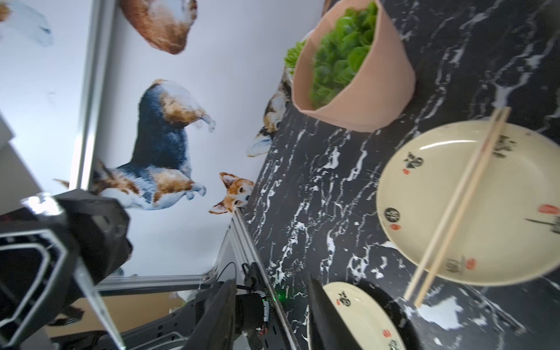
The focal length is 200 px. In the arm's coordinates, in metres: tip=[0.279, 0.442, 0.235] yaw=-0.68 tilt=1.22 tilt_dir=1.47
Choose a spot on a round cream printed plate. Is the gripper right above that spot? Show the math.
Round cream printed plate: pixel (500, 237)
Where the gripper would land: (443, 284)
Error right in the image ≈ 0.054 m
Error up in the image ≈ 0.036 m
Image right, in the arm's axes = (cos(yaw), sin(yaw)) = (cos(-0.68), sin(-0.68)) = (0.778, -0.629)
Image up, in the arm's axes = (-sin(yaw), cos(yaw)) = (0.629, 0.778)
Move = error right × image right + error up × image up = 0.054 × (0.778, -0.629) + 0.036 × (0.629, 0.778) = (0.065, -0.006) m
Goal = tip + move = (0.279, 0.442) + (0.065, -0.006) = (0.344, 0.436) m
Length of the move = √(0.065² + (-0.006)²) = 0.065 m
Lined up (within 0.02 m)? 0.065 ≥ 0.02, so no
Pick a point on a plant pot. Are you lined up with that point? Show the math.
Plant pot: pixel (376, 96)
Where the gripper would land: (443, 284)
Error right in the image ≈ 0.016 m (measured in the arm's xy plane; from this camera angle, the point appears left of the landing spot)
Error up in the image ≈ 0.182 m
Image right, in the arm's axes = (cos(yaw), sin(yaw)) = (cos(-0.68), sin(-0.68)) = (0.778, -0.629)
Image up, in the arm's axes = (-sin(yaw), cos(yaw)) = (0.629, 0.778)
Move = error right × image right + error up × image up = 0.016 × (0.778, -0.629) + 0.182 × (0.629, 0.778) = (0.127, 0.132) m
Goal = tip + move = (0.279, 0.442) + (0.127, 0.132) = (0.406, 0.574) m
Length of the move = √(0.127² + 0.132²) = 0.183 m
Lined up (within 0.02 m)? 0.183 ≥ 0.02, so no
